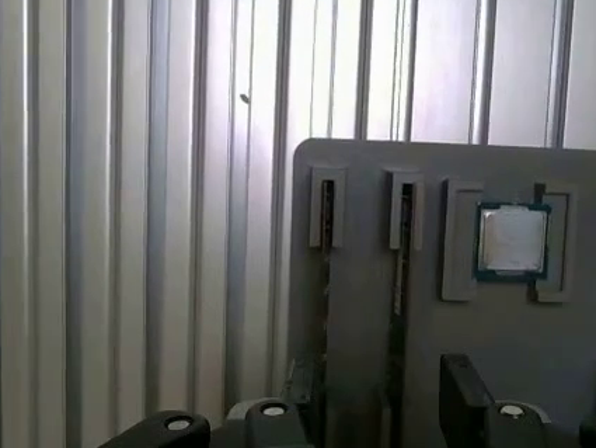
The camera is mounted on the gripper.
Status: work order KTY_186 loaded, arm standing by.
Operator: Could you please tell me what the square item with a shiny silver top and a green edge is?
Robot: A computer processor (CPU)
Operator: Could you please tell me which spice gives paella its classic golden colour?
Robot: Saffron
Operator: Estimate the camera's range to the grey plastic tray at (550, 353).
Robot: 10.8 in
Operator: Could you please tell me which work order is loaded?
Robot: KTY_186
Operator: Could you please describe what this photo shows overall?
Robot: A grey panel stands in front of a ridged, pale metallic-looking wall. The panel has two narrow upright slots with thin dark parts in them and a square computer chip held between brackets. Dark gripper parts with pale round tops are visible along the bottom edge.
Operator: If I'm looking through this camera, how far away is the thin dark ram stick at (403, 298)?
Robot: 10.7 in
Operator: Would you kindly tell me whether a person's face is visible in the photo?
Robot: No, there is no face visible in the photo.
